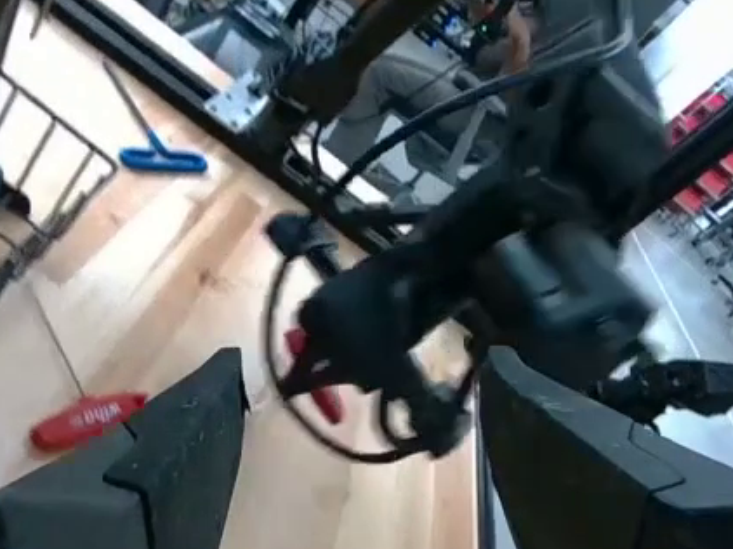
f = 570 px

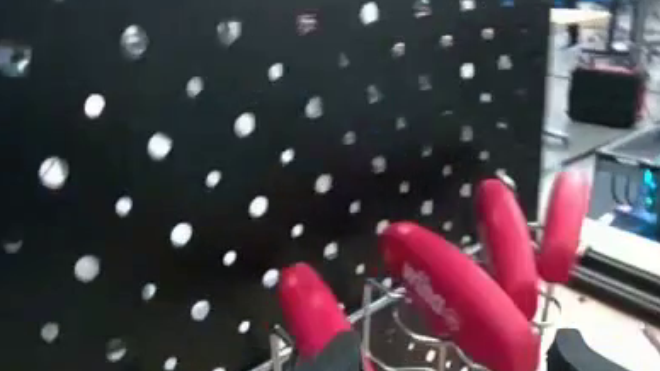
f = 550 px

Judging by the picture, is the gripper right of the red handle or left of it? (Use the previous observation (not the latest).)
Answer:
Right
